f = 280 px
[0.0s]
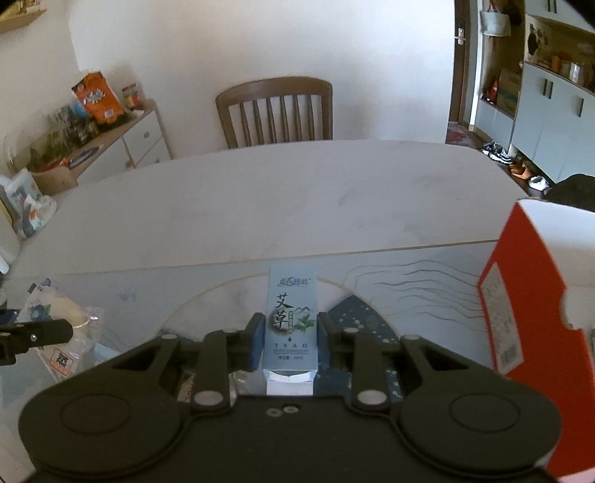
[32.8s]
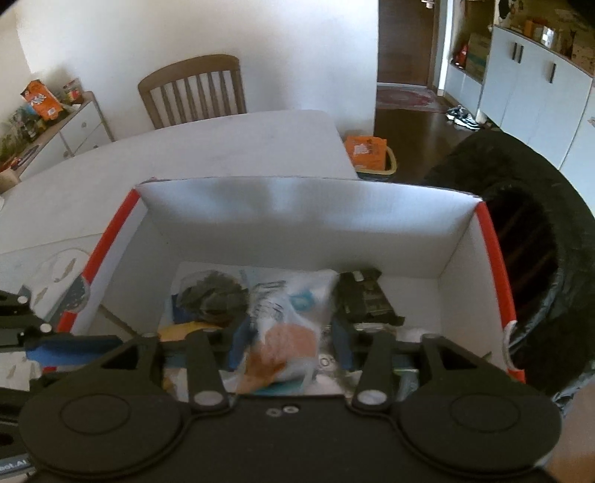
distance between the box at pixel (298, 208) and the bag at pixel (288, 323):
10 cm
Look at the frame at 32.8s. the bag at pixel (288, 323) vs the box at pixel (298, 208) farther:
the box
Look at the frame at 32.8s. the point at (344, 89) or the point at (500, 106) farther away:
the point at (500, 106)
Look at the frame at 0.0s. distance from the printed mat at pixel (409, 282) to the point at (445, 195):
18 cm
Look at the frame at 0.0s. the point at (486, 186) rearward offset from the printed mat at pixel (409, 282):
10 cm
